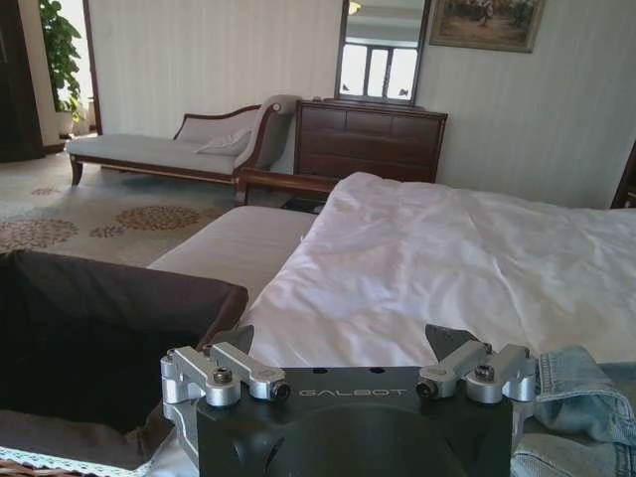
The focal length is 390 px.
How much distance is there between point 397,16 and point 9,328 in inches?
134.63

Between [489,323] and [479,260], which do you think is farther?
[479,260]

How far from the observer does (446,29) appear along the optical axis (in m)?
3.169

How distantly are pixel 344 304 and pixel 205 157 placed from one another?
2761 millimetres

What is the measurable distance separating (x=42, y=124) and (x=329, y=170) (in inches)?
134.08

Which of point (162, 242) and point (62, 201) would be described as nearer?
point (162, 242)

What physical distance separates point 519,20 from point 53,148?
4.911 metres

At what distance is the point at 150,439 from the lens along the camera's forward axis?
1.148ft

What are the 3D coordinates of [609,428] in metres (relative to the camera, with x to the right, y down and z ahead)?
(0.245, 0.157, 0.328)

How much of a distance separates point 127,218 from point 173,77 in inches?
65.41

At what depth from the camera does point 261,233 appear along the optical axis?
144.1 cm

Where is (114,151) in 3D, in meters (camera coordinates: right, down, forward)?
(-1.695, -0.761, 3.223)

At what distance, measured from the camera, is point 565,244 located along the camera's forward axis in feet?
3.653

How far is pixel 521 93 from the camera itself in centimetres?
325.0

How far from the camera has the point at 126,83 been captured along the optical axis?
378.2 cm

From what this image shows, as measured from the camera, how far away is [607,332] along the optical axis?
0.664 m

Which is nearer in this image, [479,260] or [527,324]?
[527,324]

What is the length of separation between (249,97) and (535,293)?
339.4cm

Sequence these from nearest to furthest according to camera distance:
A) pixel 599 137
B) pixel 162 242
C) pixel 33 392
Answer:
pixel 33 392, pixel 162 242, pixel 599 137

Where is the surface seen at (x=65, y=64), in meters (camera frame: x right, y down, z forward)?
(-3.109, -2.192, 4.744)

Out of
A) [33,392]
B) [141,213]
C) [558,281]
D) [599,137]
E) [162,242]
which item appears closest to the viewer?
[33,392]

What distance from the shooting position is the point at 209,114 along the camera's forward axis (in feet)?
12.316

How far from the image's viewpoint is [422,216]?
1.218 m
